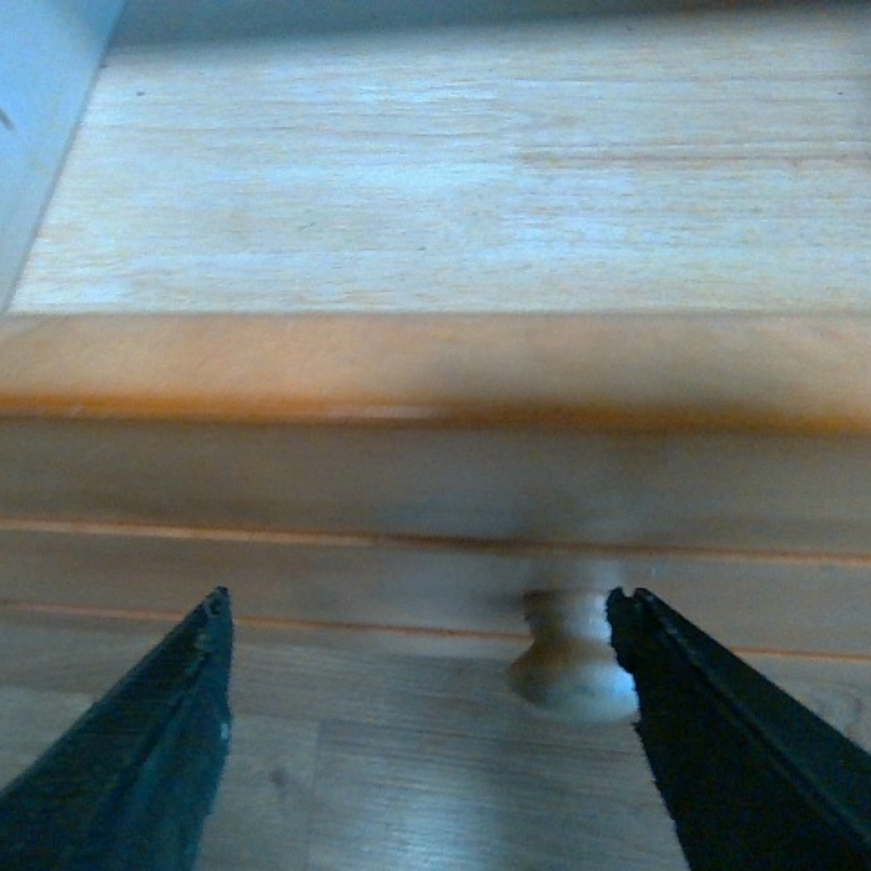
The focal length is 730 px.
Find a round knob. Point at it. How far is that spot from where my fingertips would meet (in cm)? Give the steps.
Where the fingertips would meet: pixel (415, 606), depth ~ 10.0 cm
Round knob: pixel (572, 661), depth ~ 10.8 cm
Forward = object depth - fingertip depth = 10.8 - 10.0 = 0.8 cm
Right of the fingertips ~ 2.4 cm
Down from the fingertips ~ 1.0 cm
Distance = sqrt(forward**2 + right**2 + down**2) = sqrt(0.8**2 + 2.4**2 + 1.0**2) = 2.7 cm
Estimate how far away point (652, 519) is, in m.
0.089
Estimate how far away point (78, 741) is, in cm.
7.0
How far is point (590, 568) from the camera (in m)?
0.104
